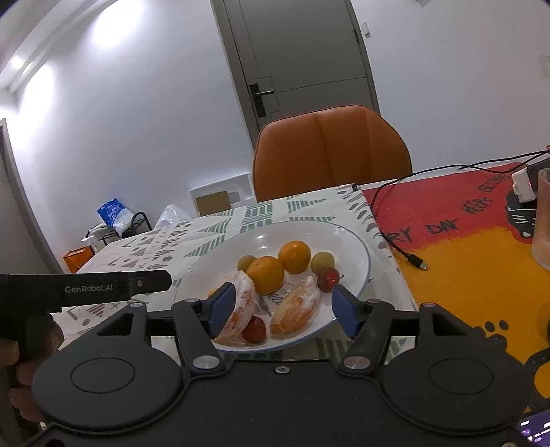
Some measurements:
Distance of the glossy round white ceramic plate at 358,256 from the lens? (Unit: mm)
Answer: 250 mm.
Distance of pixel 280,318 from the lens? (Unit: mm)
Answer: 218 mm.
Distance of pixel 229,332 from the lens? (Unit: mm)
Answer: 196 mm.
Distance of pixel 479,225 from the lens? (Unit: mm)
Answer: 286 mm.
